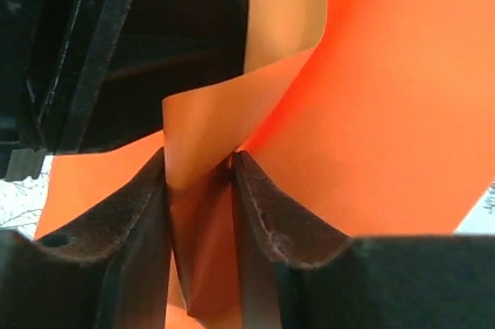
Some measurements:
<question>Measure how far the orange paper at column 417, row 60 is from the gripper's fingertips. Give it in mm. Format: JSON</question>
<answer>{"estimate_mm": 81}</answer>
